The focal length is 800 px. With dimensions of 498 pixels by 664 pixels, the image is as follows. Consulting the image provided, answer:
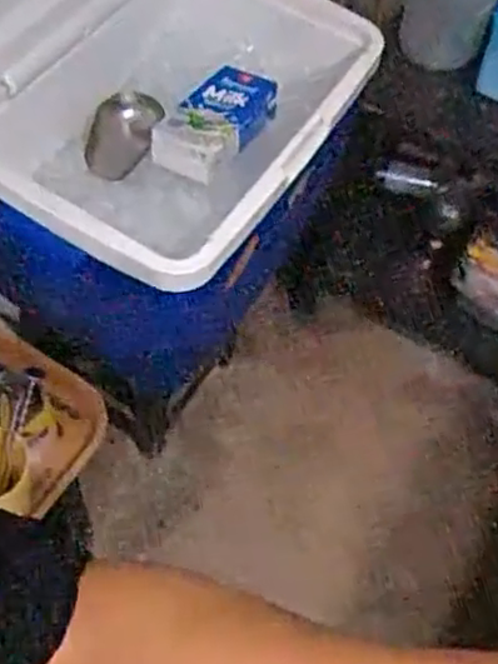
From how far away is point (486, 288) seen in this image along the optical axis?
1.517 m

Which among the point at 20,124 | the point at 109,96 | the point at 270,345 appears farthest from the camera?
the point at 270,345

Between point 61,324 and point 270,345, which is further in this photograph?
point 270,345

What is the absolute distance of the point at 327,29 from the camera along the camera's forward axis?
3.711 feet

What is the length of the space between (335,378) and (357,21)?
641 millimetres

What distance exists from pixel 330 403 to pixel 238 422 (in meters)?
0.173

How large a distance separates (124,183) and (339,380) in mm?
597

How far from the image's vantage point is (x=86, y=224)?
2.807 ft

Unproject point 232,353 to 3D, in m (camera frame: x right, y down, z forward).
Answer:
(-0.030, 0.035, 1.385)

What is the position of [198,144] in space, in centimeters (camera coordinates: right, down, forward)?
(-6.5, -24.0, 99.8)

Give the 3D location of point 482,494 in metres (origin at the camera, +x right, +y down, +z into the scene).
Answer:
(0.408, 0.281, 1.468)

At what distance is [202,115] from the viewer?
3.383ft

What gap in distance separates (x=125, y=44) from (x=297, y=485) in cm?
82.8

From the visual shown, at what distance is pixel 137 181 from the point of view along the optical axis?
1.084 meters

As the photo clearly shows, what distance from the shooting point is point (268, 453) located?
56.91 inches

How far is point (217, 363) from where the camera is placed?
1.359 metres

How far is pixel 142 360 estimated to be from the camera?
1288 millimetres

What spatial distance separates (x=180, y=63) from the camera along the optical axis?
1096mm

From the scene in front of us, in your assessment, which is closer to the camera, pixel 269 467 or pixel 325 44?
pixel 325 44

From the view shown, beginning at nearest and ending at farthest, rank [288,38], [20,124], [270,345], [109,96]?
[20,124], [109,96], [288,38], [270,345]

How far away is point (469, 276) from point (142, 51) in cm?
78.5

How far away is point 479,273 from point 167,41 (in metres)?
0.759
